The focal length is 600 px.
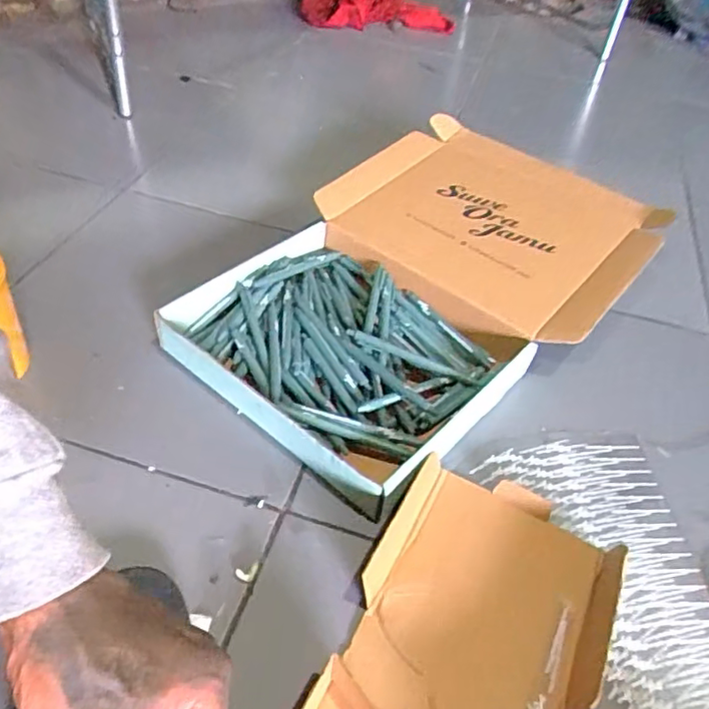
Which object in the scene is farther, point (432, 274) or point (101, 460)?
point (432, 274)

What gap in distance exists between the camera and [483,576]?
488 mm

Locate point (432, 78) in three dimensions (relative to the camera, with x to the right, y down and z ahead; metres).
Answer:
(0.173, -0.617, 1.341)

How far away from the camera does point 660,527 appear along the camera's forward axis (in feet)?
1.736

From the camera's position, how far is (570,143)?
143.2 cm

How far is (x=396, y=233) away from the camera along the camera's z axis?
0.722 m

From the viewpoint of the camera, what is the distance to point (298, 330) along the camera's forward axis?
2.065 feet

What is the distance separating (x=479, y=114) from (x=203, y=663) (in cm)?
144.2

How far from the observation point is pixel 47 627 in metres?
0.236

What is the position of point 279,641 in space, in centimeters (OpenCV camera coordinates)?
(-5.6, 21.4, 44.8)

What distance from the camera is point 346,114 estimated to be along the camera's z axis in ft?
4.199

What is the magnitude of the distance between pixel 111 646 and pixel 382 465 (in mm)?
328

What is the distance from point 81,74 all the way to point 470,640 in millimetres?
1071

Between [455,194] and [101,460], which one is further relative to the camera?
[455,194]

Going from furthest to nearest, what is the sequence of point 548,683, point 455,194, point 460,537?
point 455,194 > point 460,537 > point 548,683

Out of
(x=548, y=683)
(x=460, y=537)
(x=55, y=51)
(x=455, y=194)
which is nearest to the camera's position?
(x=548, y=683)

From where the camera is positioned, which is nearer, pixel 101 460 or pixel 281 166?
pixel 101 460

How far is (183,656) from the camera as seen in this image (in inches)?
10.38

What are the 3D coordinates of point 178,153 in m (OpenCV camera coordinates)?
(-0.401, -0.458, 1.368)

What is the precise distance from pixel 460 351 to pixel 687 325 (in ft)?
0.941

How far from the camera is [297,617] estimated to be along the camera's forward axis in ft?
1.503

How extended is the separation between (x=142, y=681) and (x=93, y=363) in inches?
17.24

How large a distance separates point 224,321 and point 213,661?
1.317ft
